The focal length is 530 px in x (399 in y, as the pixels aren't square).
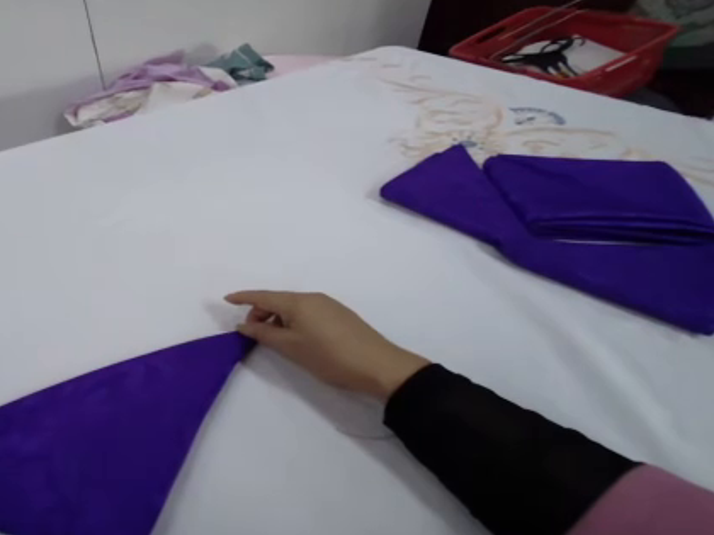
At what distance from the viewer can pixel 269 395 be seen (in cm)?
43.3

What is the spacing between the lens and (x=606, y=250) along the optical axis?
23.78 inches

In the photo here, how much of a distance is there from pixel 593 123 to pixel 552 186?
28.9cm

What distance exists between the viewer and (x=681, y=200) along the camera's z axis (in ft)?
2.24

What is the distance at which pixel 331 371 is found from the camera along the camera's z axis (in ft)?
1.34

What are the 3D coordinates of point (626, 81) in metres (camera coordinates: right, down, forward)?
(0.708, -0.699, 1.741)

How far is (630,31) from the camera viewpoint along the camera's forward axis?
1.63 metres

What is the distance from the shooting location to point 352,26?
168.0 cm

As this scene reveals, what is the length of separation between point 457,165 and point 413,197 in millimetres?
97

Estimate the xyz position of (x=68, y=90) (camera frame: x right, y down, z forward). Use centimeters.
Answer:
(-68.0, -56.8, 109.5)

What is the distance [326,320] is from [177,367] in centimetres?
12.6

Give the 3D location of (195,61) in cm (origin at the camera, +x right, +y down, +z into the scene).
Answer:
(-39.5, -71.3, 126.4)

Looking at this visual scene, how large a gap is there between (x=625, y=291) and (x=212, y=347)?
0.36 metres

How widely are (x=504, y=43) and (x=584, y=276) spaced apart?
1.54 meters

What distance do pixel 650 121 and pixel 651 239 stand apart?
0.40 m

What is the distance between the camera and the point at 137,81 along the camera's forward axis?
1169mm

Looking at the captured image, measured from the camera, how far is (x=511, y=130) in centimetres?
83.3

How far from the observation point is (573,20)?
1648 millimetres
